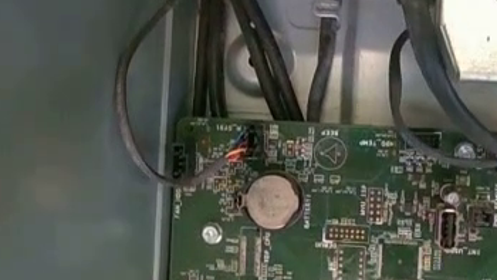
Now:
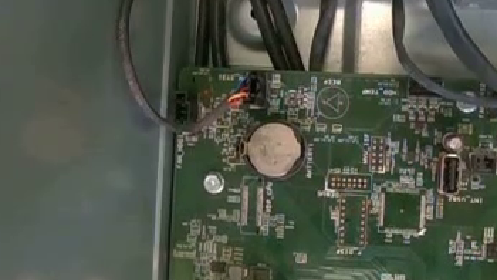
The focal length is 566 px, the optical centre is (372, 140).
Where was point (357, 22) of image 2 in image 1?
[355, 68]
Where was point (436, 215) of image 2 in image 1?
[434, 266]
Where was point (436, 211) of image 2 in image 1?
[434, 262]
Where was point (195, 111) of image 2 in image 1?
[193, 163]
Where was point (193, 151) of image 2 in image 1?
[191, 201]
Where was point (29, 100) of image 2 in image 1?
[25, 180]
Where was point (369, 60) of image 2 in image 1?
[368, 108]
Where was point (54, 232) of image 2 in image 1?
out of view
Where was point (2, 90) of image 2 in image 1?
out of view
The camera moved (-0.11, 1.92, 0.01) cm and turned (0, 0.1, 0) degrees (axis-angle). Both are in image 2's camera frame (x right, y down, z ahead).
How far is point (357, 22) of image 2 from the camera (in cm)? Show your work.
Match in image 1: (355, 68)
Lens distortion: small
With the camera's turn undone = (355, 68) rotated by (0, -0.1, 0) degrees = (354, 68)
Shift in y = 68 - 22 = 46 px
Pixels from centre = 68 - 140 = -72 px
Depth = (focal length * move down - pixels from centre * move ahead) / shift = (566 * 1.92 - (-72) * 0.01) / 46 = (1086.72 - (-0.72)) / 46 = 1087.44 / 46 = 23.6 cm
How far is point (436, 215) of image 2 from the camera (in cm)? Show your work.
Match in image 1: (434, 266)
Lens distortion: small
With the camera's turn undone = (434, 266) rotated by (0, -0.1, 0) degrees = (433, 266)
Shift in y = 266 - 215 = 51 px
Pixels from centre = 266 - 140 = 126 px
Depth = (focal length * move down - pixels from centre * move ahead) / shift = (566 * 1.92 - 126 * 0.01) / 51 = (1086.72 - 1.26) / 51 = 1085.46 / 51 = 21.3 cm
